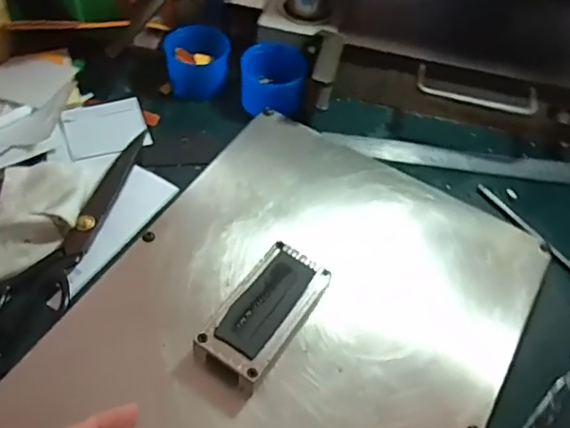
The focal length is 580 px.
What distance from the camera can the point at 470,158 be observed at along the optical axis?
595mm

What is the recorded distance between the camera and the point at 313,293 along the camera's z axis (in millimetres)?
424

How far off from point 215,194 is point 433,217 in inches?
7.43

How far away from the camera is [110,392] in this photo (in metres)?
0.383

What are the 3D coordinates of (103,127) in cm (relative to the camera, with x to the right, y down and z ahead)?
(-17.8, -8.5, 55.8)

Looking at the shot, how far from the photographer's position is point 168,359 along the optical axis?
0.399 m

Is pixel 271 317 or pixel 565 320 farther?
pixel 565 320

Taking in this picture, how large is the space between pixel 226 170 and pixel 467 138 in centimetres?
26.6

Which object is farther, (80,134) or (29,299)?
(80,134)

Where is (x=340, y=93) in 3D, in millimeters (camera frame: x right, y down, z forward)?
(61, -133, 645)

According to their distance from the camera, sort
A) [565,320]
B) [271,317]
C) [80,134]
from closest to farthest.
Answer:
[271,317] → [565,320] → [80,134]

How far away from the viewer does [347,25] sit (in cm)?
60.3

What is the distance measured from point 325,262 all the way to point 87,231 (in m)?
0.201

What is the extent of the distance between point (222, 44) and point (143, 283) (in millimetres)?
284

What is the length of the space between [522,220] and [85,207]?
1.294 ft

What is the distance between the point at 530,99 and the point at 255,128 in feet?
0.870

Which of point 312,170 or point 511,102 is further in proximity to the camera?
point 511,102

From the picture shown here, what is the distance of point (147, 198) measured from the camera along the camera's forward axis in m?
0.526

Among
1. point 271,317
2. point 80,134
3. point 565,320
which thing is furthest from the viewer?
point 80,134

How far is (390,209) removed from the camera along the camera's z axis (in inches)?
20.01

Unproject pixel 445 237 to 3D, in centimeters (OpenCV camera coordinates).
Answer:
(13.5, 2.0, 49.7)

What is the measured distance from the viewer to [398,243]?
492 millimetres

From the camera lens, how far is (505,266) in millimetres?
490
